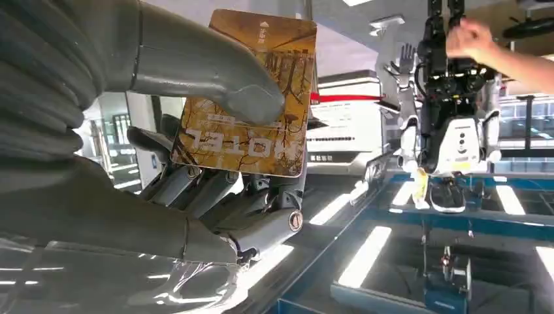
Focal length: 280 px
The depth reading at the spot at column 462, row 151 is 1.82m.
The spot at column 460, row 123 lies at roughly 1.79m from the camera.
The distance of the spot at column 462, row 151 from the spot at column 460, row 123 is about 0.18m.
